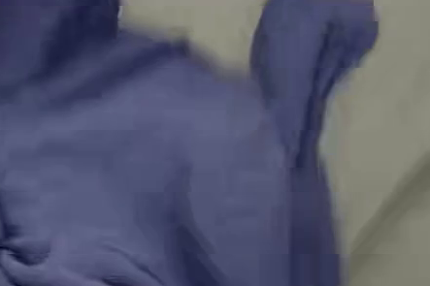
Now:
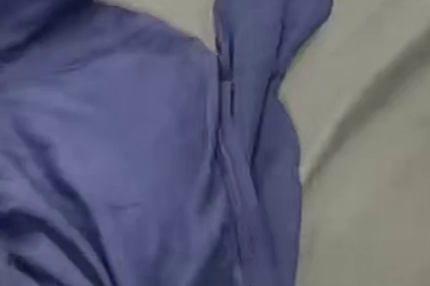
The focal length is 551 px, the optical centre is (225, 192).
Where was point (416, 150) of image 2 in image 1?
out of view
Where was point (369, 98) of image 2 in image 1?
[423, 164]
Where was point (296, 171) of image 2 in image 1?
[343, 257]
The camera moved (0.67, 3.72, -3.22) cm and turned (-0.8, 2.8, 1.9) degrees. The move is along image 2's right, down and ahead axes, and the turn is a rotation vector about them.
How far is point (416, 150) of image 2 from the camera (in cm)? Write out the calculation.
Match in image 1: out of view, so can't triangulate
Depth ≈ 32.2 cm
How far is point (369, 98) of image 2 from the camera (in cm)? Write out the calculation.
Match in image 1: (423, 164)
Lens distortion: too large to triangulate
Depth ≈ 35.2 cm
